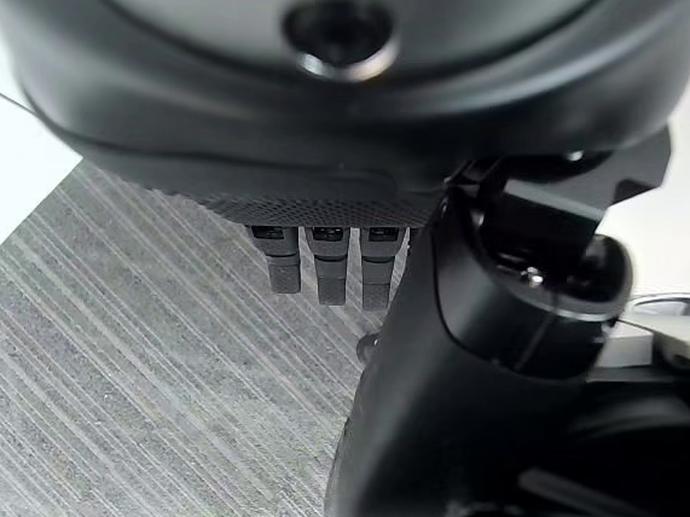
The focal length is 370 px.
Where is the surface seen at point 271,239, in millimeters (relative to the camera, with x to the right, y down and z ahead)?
(-25, -6, 127)

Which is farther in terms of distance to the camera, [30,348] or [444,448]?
[30,348]

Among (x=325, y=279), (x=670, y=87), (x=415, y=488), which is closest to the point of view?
(x=670, y=87)

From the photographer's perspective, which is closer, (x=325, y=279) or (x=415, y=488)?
(x=415, y=488)

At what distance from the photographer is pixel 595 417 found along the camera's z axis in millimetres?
63

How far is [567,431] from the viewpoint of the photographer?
0.06 meters

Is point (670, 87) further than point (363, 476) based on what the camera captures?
No

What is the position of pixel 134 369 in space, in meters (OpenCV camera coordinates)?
(-0.312, 0.166, 0.563)

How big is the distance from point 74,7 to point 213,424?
590mm

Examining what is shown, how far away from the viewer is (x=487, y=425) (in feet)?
0.21

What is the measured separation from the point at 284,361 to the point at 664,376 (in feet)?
1.69

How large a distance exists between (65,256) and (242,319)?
0.987 ft

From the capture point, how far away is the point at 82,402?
56.6 cm

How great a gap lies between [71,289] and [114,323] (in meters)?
0.09

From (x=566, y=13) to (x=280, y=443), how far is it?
588 millimetres

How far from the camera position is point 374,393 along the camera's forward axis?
0.253 feet

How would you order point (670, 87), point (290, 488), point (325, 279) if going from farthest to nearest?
1. point (290, 488)
2. point (325, 279)
3. point (670, 87)

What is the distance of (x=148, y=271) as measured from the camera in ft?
1.91

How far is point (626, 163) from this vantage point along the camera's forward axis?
0.06 meters

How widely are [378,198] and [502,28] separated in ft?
0.11

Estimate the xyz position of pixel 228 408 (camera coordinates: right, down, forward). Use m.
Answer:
(-0.171, 0.223, 0.544)

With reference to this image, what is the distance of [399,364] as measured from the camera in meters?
0.07

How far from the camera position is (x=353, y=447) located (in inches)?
3.29
